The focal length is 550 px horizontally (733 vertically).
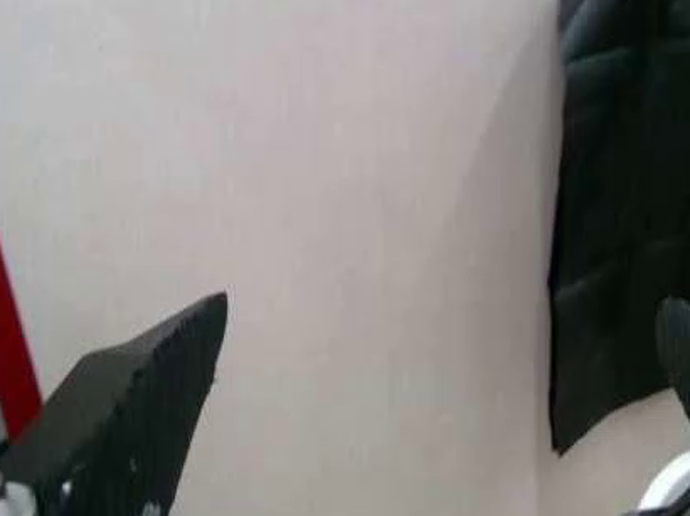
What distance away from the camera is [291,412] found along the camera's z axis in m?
0.52

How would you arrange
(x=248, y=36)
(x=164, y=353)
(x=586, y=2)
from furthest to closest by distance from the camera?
(x=248, y=36) > (x=586, y=2) > (x=164, y=353)

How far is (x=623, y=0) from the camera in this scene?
0.36 m

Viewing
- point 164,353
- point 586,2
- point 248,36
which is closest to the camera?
point 164,353

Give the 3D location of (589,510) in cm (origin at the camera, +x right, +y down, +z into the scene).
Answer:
(25.1, 19.4, 52.2)

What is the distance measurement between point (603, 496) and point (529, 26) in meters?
0.35

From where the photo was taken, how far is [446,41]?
1.400 ft

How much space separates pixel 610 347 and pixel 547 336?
6.9 cm

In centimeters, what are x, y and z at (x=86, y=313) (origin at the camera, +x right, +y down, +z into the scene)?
(-23.4, 4.0, 51.7)

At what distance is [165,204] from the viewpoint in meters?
0.48

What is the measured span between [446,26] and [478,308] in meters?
0.18

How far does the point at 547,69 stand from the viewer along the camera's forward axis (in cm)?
42.3

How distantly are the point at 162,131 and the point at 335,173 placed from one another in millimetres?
144

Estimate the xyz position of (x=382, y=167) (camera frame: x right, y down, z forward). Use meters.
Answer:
(0.033, -0.055, 0.456)

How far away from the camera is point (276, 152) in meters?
0.46

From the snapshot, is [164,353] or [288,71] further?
[288,71]

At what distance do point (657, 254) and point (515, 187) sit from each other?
0.12 m

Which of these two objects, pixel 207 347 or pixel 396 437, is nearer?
pixel 207 347

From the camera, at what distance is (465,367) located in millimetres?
494

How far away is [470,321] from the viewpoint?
48.2 cm

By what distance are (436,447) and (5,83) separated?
1.439 ft

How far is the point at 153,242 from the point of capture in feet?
1.62
